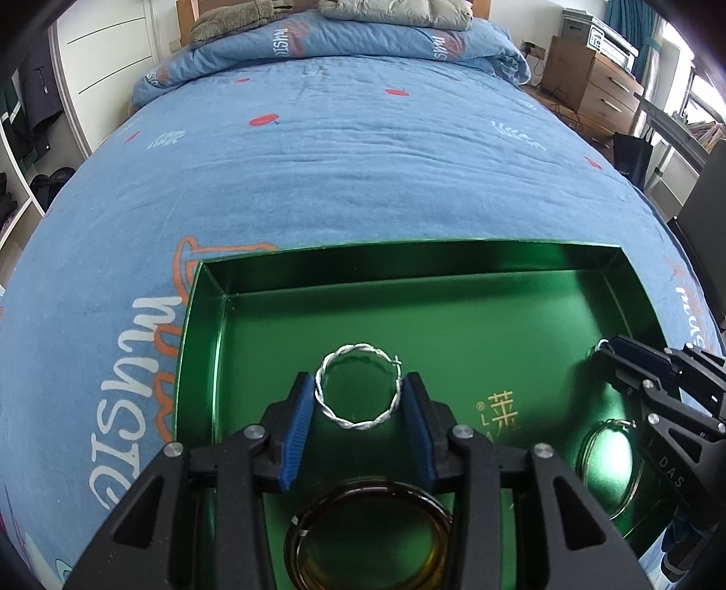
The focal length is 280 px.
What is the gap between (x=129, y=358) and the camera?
0.13 metres

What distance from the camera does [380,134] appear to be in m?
0.28

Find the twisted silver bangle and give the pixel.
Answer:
(361,393)

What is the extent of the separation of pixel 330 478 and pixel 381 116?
0.39 metres

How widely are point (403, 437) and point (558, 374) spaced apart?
0.329 feet

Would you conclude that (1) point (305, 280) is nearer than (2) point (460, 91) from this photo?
Yes

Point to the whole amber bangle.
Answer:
[368,536]

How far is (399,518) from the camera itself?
9.6cm

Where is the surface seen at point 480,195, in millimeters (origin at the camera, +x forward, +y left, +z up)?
(219, -108, 98)

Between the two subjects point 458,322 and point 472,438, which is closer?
point 472,438

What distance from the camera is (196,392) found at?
0.11 metres

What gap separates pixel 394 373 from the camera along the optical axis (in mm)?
132

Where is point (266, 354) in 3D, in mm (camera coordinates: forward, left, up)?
(136, 47, -25)

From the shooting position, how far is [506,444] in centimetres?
11.2

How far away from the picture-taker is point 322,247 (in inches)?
5.14

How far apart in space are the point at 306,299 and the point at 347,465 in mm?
88

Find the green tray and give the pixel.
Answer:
[613, 272]

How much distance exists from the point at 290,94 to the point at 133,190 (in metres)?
0.32

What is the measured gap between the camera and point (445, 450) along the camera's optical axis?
0.07 meters

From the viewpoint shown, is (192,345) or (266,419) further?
(192,345)
